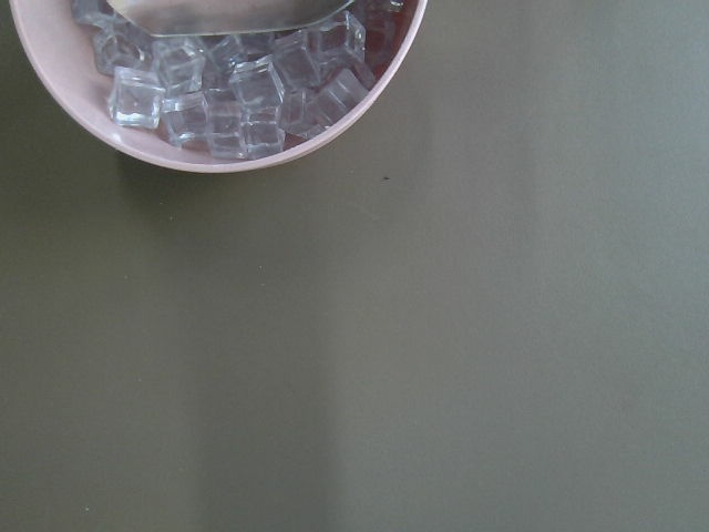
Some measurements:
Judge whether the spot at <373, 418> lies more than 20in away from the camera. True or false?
False.
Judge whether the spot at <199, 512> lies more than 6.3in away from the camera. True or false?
True.
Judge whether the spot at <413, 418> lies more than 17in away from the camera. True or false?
False.
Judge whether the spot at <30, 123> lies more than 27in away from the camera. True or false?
False.
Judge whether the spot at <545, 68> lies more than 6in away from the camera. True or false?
True.
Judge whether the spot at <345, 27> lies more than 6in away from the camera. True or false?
True.
